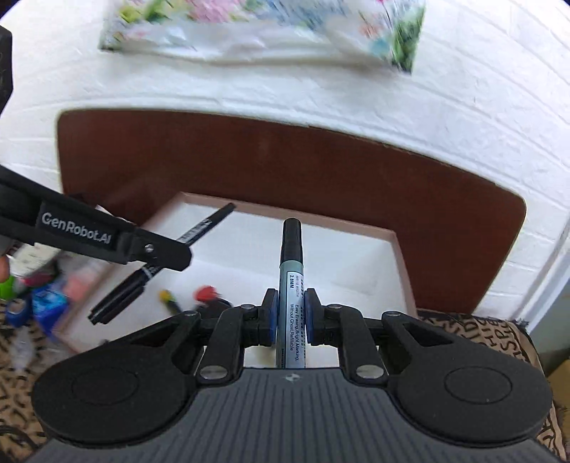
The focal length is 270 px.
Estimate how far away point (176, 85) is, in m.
0.32
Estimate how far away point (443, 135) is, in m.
0.32
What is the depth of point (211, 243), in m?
0.39
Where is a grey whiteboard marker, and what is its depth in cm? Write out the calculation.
Position in the image: (291, 309)
Endpoints: (278, 293), (303, 293)
Apparent size = 303 − 278 = 25 px
Physical size ≈ 1.2 cm
Depth = focal length × physical size / apparent size = 270 × 1.2 / 25 = 13.0 cm
